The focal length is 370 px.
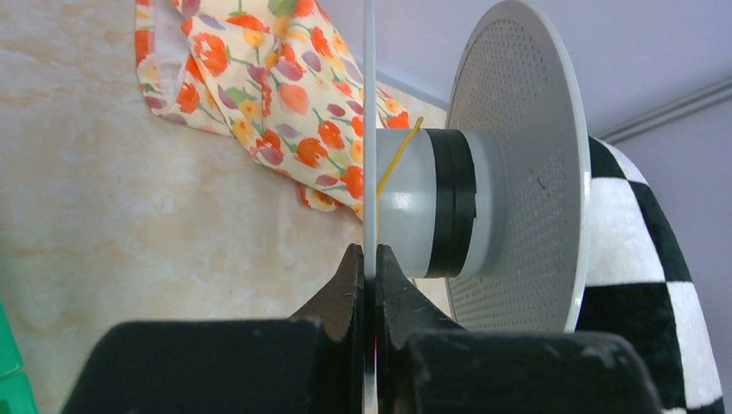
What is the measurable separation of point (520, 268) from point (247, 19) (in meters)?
0.404

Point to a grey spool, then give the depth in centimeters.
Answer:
[517,173], 15.1 centimeters

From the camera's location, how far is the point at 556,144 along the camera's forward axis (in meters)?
0.122

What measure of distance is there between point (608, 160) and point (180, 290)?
59.8 cm

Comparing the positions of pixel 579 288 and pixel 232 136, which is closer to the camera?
pixel 579 288

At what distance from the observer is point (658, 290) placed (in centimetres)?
48.8

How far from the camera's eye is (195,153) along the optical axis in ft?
1.250

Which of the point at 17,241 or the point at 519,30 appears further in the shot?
the point at 17,241

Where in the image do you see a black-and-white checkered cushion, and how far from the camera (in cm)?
[629, 259], 49.5 cm

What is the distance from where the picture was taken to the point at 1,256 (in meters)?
0.274

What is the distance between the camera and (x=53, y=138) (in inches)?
12.35

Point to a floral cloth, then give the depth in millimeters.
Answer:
(259, 78), 406 millimeters

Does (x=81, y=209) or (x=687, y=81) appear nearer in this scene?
(x=81, y=209)

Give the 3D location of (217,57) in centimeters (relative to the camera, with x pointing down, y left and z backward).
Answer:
(-16.0, 16.4, -39.5)

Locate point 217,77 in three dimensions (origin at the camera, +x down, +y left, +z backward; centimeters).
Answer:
(-14.0, 16.6, -39.8)

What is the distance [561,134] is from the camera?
0.120 m

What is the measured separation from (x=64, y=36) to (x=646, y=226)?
0.724m

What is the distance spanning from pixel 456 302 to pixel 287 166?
9.53 inches

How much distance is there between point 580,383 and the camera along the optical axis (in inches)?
1.19

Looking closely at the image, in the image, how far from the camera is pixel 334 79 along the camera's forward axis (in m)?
0.417

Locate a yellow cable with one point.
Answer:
(399,151)
